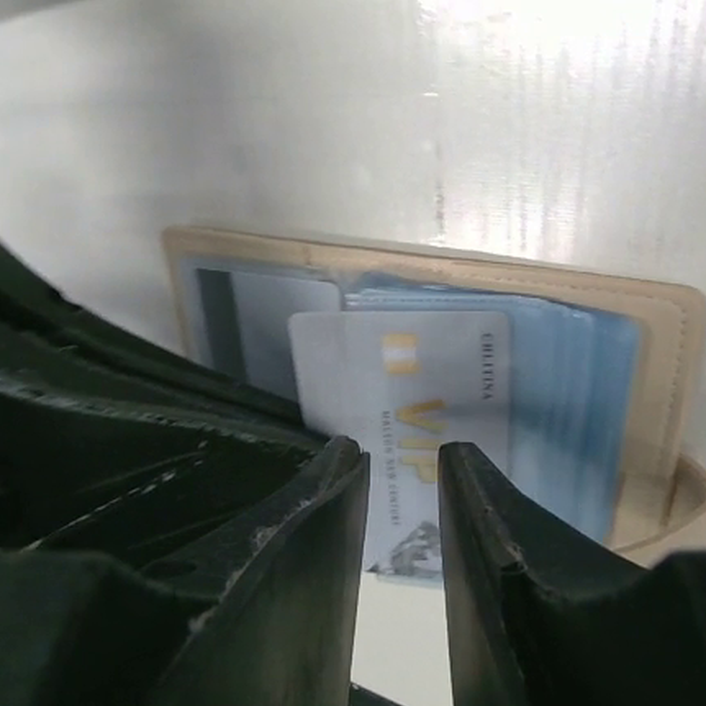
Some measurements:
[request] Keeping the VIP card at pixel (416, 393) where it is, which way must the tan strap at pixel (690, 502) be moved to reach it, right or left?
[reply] left
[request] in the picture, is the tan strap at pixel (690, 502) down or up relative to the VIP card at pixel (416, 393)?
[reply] down
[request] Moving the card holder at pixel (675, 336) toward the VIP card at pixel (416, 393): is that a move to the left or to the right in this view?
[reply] left
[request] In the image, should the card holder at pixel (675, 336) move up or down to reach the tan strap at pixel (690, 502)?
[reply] down
